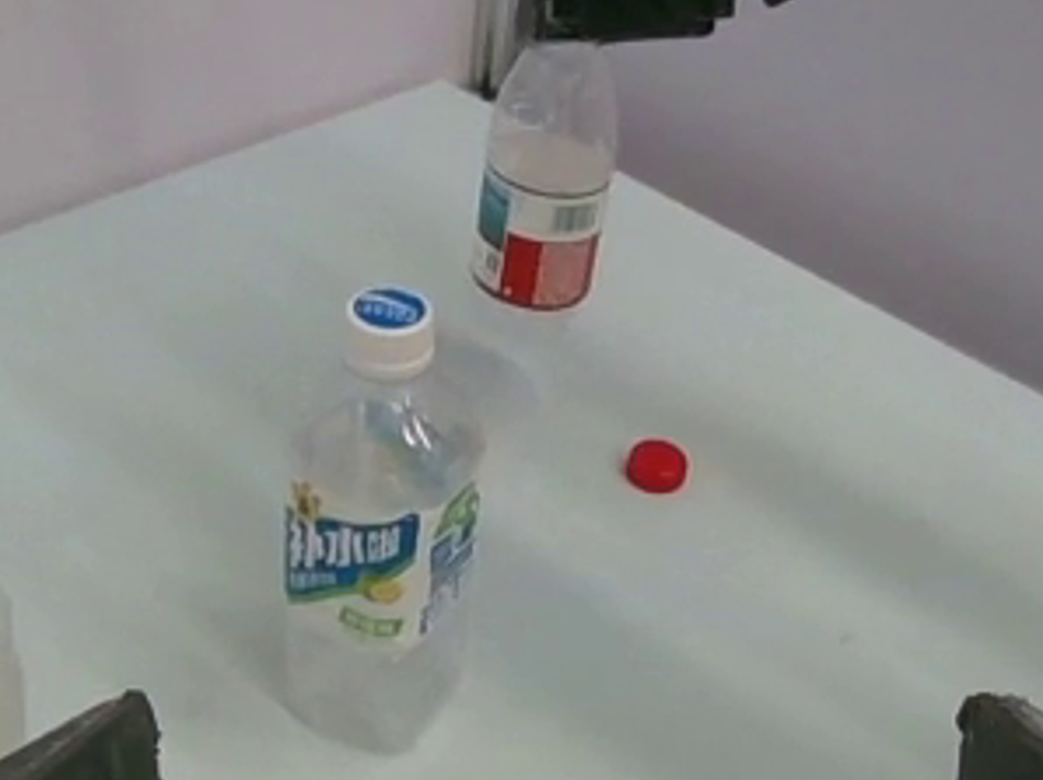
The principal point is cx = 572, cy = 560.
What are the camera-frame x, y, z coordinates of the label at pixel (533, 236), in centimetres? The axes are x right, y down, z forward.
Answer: (-1.9, -15.8, 66.6)
